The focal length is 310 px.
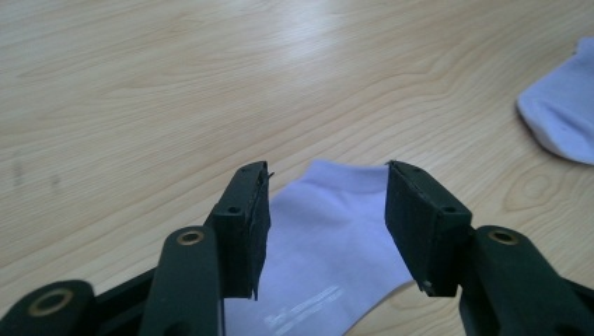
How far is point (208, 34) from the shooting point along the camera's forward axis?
0.908ft

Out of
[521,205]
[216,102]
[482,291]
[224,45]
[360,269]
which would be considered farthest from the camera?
[224,45]

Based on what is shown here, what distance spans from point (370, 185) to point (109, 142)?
0.598 feet

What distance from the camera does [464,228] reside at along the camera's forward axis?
0.07 m

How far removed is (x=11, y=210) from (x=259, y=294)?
0.535 ft

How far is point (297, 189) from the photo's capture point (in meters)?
0.18

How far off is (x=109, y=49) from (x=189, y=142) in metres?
0.13

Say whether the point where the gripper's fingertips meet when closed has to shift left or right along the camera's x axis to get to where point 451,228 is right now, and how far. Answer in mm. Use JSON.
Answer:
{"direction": "right", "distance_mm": 27}

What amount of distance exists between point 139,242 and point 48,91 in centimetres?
15.8

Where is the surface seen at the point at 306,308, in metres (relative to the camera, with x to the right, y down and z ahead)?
(0.005, 0.074, 0.159)

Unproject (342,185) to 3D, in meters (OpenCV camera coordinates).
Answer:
(0.028, 0.011, 0.191)

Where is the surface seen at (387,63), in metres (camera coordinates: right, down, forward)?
(0.078, -0.090, 0.262)

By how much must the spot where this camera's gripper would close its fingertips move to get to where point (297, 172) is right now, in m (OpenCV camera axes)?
(-0.009, -0.004, 0.091)

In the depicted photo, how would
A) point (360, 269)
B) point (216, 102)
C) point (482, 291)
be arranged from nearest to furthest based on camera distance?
point (482, 291) < point (360, 269) < point (216, 102)

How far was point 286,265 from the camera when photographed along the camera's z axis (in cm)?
17.0

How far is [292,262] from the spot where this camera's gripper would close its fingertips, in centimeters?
7.5

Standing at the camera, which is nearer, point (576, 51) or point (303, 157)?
point (303, 157)

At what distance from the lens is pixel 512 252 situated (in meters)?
0.06

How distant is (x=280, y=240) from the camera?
17.7 cm

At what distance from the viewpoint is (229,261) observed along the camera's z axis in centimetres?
7.5

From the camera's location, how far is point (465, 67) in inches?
10.26

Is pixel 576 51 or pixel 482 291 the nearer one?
pixel 482 291

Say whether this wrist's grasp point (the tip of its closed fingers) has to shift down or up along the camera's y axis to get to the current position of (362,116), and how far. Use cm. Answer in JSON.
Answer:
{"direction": "up", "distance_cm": 4.6}

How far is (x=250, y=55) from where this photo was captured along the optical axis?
26.3cm

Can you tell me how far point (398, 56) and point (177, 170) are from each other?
0.21 metres

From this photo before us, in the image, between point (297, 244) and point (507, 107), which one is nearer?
point (297, 244)

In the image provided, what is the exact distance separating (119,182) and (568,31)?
1.350 ft
